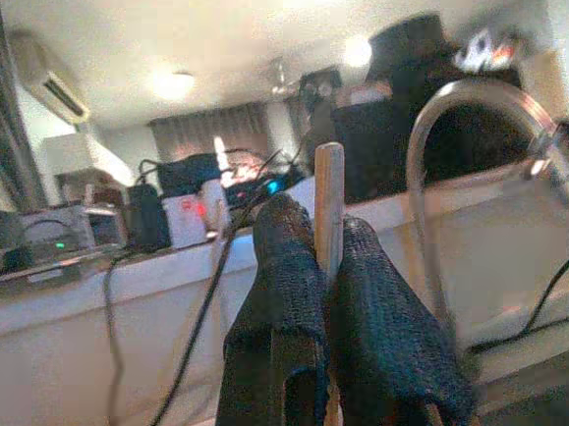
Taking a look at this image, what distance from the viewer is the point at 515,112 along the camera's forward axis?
1.001 feet

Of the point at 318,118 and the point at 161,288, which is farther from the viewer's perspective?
the point at 318,118

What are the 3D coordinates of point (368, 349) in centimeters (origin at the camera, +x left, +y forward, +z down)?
(-1.3, 6.2, 2.1)

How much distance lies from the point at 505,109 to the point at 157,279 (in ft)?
1.227

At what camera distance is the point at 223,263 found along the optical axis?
17.53 inches

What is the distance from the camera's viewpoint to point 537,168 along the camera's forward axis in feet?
0.989

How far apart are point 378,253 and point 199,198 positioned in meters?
0.425

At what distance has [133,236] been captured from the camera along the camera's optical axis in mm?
495

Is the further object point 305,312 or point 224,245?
point 224,245

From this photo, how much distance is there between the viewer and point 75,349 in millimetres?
426

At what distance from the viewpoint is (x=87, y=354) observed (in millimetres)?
429

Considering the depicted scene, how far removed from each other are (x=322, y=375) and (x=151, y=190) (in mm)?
478

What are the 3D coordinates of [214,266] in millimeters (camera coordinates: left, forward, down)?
(79, 449, 61)

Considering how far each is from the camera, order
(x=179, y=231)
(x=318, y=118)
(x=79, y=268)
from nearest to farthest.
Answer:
(x=79, y=268) → (x=179, y=231) → (x=318, y=118)

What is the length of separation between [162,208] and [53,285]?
15.7cm

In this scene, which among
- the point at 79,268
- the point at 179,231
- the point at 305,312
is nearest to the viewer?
the point at 305,312

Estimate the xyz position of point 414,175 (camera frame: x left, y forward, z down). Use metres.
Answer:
(-0.145, 0.445, -0.042)

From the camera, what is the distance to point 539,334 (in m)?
0.531

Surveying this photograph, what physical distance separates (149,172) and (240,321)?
18.62 inches

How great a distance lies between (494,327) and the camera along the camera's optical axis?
1.807 ft

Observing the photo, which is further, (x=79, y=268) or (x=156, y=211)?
(x=156, y=211)

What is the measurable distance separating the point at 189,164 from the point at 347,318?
1.504 feet

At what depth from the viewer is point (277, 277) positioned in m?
0.070
